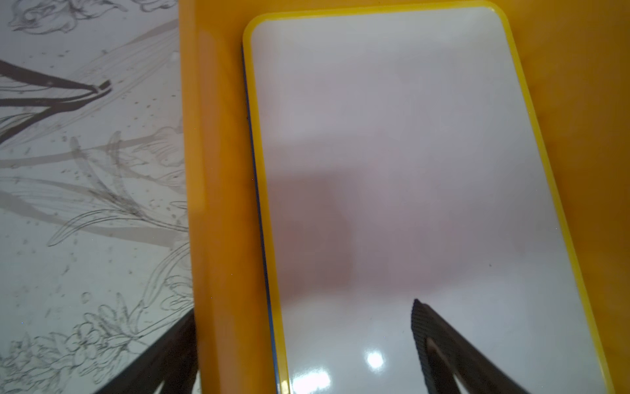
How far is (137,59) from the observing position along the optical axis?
0.570 ft

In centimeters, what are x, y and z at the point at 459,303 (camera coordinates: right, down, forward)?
(10.9, 7.4, 16.0)

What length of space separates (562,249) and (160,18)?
1.185 ft

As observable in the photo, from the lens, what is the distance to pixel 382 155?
0.166 m

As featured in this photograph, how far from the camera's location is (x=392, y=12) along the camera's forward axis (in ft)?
0.592

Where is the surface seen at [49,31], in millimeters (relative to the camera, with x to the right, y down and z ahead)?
(-202, -117, 171)

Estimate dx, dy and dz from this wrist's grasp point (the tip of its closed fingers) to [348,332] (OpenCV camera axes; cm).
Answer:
(2.7, 4.0, 5.9)

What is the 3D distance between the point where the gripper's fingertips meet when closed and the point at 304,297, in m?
0.062

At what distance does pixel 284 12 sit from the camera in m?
0.171

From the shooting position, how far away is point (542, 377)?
0.156m

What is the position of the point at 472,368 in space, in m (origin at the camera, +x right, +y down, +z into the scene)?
(0.047, 0.047, 0.063)

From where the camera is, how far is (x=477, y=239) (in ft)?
0.541

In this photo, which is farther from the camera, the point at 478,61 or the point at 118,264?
the point at 478,61

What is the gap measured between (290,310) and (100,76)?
0.713 feet

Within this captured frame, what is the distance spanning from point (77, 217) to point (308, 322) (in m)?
0.175

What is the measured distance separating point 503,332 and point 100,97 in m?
0.339

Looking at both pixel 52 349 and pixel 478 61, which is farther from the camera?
pixel 478 61

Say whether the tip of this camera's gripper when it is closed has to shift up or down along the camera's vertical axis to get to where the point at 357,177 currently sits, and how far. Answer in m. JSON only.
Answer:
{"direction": "up", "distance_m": 0.061}

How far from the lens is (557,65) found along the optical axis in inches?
6.58

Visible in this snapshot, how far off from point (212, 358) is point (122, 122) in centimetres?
17.5

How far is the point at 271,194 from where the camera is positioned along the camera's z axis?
160 mm

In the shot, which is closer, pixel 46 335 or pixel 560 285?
pixel 46 335

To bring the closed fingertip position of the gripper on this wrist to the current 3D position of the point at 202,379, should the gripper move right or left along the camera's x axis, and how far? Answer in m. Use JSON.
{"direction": "left", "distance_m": 0.036}

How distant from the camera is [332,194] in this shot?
0.162m

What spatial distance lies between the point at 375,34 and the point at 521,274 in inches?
8.05
